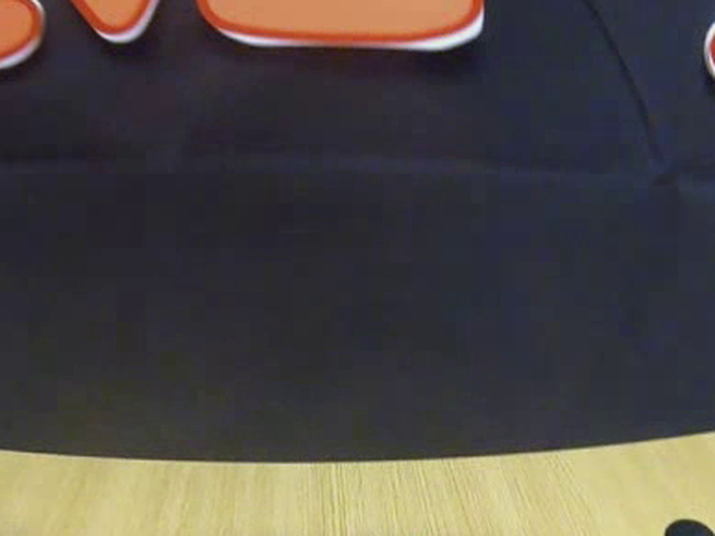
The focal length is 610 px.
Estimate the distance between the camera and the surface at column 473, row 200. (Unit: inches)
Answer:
approximately 14.2 inches
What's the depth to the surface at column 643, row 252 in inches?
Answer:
approximately 15.5 inches
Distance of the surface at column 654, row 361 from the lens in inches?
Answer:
approximately 18.2 inches
